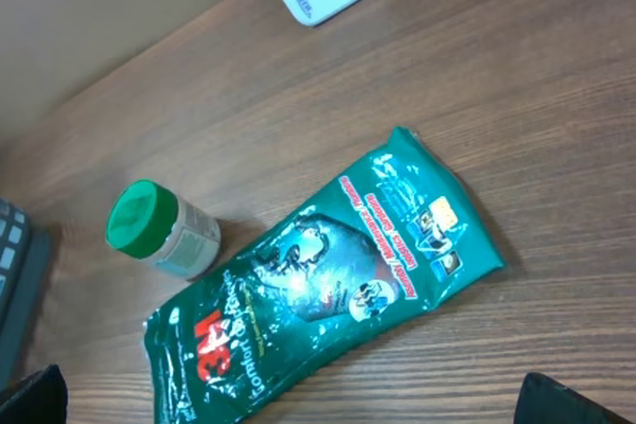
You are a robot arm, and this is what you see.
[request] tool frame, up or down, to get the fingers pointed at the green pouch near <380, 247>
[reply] down
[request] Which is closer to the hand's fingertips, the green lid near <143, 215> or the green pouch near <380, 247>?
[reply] green pouch
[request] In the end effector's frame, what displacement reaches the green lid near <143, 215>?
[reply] left 12.2 cm, down 8.1 cm, forward 27.6 cm
